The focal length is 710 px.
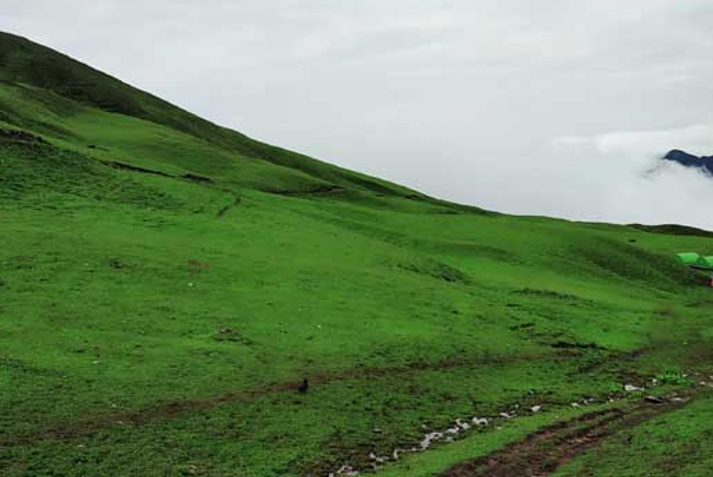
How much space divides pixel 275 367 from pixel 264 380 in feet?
6.56

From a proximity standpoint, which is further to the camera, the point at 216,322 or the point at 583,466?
the point at 216,322

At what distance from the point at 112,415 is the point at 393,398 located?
1325cm

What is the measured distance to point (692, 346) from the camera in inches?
2054

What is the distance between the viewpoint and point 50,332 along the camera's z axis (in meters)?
36.9

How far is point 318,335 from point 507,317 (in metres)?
17.9

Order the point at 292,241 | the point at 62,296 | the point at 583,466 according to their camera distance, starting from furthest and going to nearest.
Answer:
the point at 292,241 → the point at 62,296 → the point at 583,466

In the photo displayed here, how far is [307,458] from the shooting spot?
28403 millimetres

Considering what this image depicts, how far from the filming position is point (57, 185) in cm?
6727

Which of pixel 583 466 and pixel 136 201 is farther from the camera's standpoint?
pixel 136 201

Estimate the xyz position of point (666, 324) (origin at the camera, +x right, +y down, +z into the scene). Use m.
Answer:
(26.30, 7.26, 59.90)

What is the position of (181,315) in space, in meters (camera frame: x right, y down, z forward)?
(-10.32, 4.56, 42.52)

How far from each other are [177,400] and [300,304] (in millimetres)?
17254

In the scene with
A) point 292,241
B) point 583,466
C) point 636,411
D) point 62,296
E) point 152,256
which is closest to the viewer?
point 583,466

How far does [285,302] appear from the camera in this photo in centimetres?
4831

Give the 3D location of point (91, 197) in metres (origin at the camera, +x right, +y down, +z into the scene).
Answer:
(-24.75, -3.90, 66.98)

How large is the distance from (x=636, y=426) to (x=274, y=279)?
2895cm

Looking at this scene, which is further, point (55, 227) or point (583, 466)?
point (55, 227)

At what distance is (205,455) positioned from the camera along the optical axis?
89.9 feet

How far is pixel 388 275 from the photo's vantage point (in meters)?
60.3

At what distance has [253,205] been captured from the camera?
78.6 m

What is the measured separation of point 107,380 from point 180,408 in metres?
4.02

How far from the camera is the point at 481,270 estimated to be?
7400 centimetres
